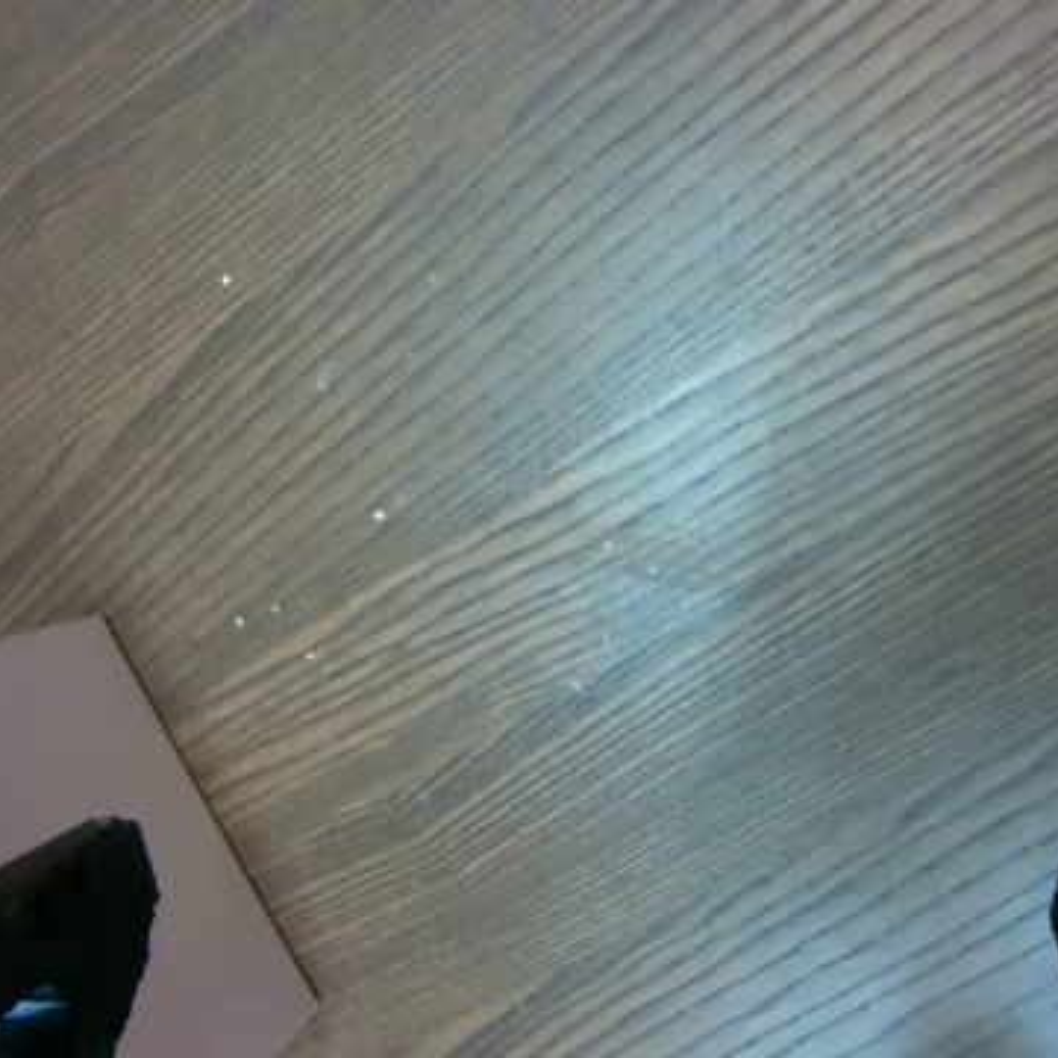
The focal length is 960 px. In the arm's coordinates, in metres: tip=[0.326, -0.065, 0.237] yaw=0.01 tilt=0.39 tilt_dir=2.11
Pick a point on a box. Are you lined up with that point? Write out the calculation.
Box: at (1, 733)
Going straight down, the gripper lands at: (737, 561)
Error right in the picture ≈ -0.244 m
Error up in the picture ≈ -0.059 m
Picture right, in the arm's axes = (cos(yaw), sin(yaw)) = (cos(0.01), sin(0.01)) = (1.000, 0.010)
Picture up, in the arm's axes = (-sin(yaw), cos(yaw)) = (-0.010, 1.000)
Move = error right · picture right + error up · picture up = -0.244 · (1.000, 0.010) + (-0.059) · (-0.010, 1.000) = (-0.243, -0.061) m
Goal = tip + move = (0.326, -0.065) + (-0.243, -0.061) = (0.083, -0.126) m
Length of the move = √((-0.243)² + (-0.061)²) = 0.251 m
Lined up (within 0.02 m)? 0.251 ≥ 0.02, so no
